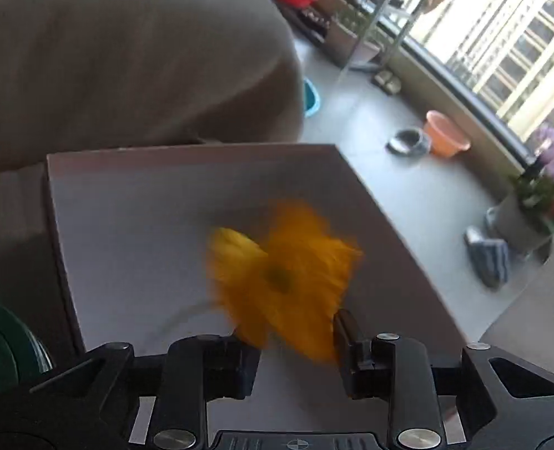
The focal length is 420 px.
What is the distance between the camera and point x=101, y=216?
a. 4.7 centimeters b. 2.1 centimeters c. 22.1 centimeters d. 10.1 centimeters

c.

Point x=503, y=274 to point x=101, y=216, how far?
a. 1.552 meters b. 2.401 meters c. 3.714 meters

a.

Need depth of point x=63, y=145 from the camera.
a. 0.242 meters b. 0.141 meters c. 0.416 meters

a.

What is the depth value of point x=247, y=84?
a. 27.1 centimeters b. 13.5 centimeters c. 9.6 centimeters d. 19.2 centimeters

a.

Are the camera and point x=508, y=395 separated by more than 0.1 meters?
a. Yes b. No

b.

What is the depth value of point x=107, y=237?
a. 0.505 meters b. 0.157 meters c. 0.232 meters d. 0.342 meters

c.

